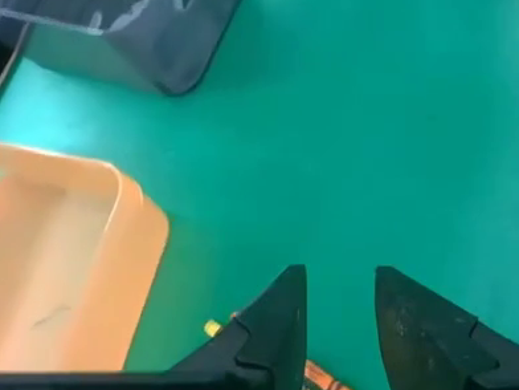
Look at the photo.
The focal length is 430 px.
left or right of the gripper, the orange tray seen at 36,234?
Left
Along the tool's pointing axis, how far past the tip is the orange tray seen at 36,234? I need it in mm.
189 millimeters
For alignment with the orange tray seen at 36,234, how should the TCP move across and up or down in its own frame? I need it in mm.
Left: 206 millimeters, down: 68 millimeters
